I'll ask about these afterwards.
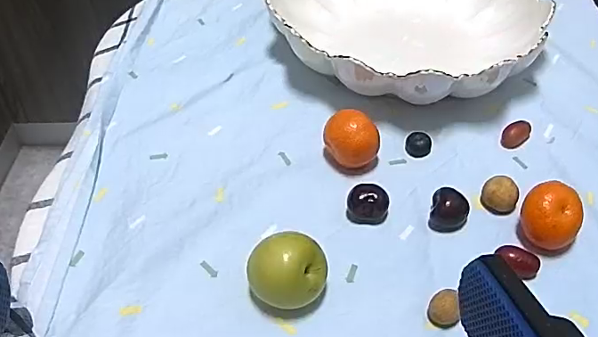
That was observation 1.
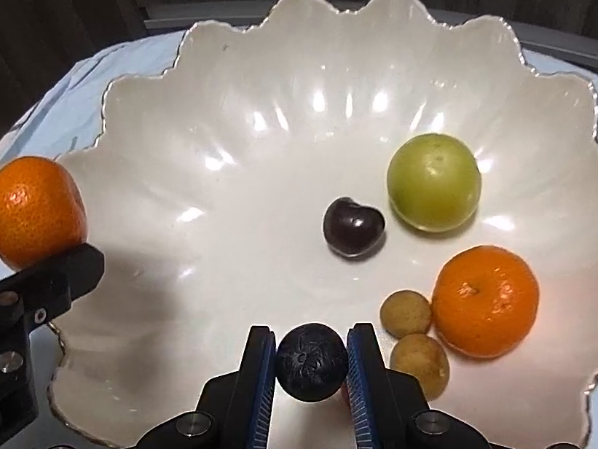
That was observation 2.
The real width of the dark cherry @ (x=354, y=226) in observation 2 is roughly 31 millimetres.
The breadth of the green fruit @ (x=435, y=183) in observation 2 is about 47 millimetres.
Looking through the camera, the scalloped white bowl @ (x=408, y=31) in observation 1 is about 547 millimetres away.
